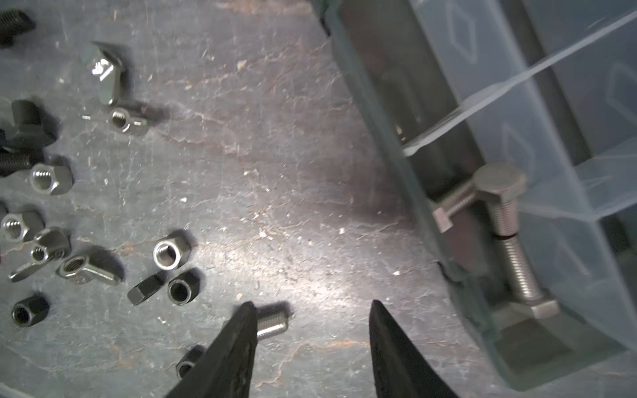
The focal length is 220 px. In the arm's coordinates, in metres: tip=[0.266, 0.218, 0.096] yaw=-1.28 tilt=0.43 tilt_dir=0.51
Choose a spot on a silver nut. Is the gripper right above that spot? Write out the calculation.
Silver nut: at (49, 178)
Spot straight below the gripper: (321, 253)
Gap right in the image ≈ -0.225 m
Gap up in the image ≈ 0.055 m
Image right, in the arm's axes = (cos(yaw), sin(yaw)) = (cos(-1.28), sin(-1.28)) = (0.287, -0.958)
Image up, in the arm's axes = (-sin(yaw), cos(yaw)) = (0.958, 0.287)
Move = gap right × image right + gap up × image up = -0.225 × (0.287, -0.958) + 0.055 × (0.958, 0.287) = (-0.012, 0.231) m
Target = tip + move = (0.266, 0.218) + (-0.012, 0.231) = (0.254, 0.449) m
Length of the move = √((-0.012)² + 0.231²) = 0.231 m
Lined up (within 0.02 m)? 0.231 ≥ 0.02, so no
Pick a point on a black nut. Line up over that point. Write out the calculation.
Black nut: at (138, 295)
Spot straight below the gripper: (321, 253)
Gap right in the image ≈ -0.141 m
Gap up in the image ≈ -0.030 m
Image right, in the arm's axes = (cos(yaw), sin(yaw)) = (cos(-1.28), sin(-1.28)) = (0.287, -0.958)
Image up, in the arm's axes = (-sin(yaw), cos(yaw)) = (0.958, 0.287)
Move = gap right × image right + gap up × image up = -0.141 × (0.287, -0.958) + (-0.030) × (0.958, 0.287) = (-0.069, 0.126) m
Target = tip + move = (0.266, 0.218) + (-0.069, 0.126) = (0.197, 0.344) m
Length of the move = √((-0.069)² + 0.126²) = 0.144 m
Lined up before the move (within 0.02 m)? 0.144 ≥ 0.02, so no
